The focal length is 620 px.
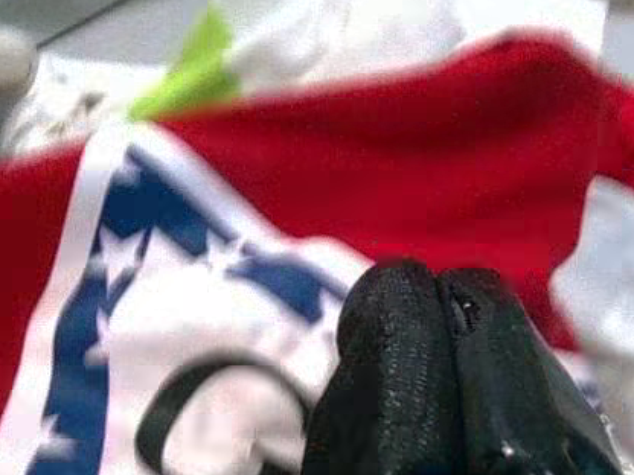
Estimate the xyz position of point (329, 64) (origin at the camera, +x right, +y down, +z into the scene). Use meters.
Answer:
(0.004, -0.051, 0.186)

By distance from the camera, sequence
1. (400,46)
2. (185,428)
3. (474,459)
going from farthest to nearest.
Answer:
(400,46) > (185,428) > (474,459)

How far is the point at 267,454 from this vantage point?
106 mm

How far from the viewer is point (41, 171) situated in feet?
0.410

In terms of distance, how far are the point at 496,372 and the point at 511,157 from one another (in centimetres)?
7.5

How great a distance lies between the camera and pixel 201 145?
0.417 ft

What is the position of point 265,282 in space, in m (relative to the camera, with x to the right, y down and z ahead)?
(-0.009, 0.009, 0.116)

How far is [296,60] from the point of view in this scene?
0.621ft

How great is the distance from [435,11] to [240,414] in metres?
0.138

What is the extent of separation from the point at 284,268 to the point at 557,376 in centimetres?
6.2

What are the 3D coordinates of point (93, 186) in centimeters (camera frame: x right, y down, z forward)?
(-4.3, -1.0, 12.5)

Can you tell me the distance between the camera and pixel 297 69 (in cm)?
18.8

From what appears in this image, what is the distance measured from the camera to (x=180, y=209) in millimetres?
125

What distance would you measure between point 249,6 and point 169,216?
0.106 metres

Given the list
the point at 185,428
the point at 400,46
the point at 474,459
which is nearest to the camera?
the point at 474,459

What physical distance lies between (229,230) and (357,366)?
6.2 cm

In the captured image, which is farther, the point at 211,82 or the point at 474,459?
the point at 211,82

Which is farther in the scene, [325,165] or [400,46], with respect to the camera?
[400,46]

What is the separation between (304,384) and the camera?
10.5cm

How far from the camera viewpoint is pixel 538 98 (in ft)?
0.411

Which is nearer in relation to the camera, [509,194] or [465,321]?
[465,321]

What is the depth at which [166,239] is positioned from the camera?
12.4cm

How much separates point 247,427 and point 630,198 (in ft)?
0.454
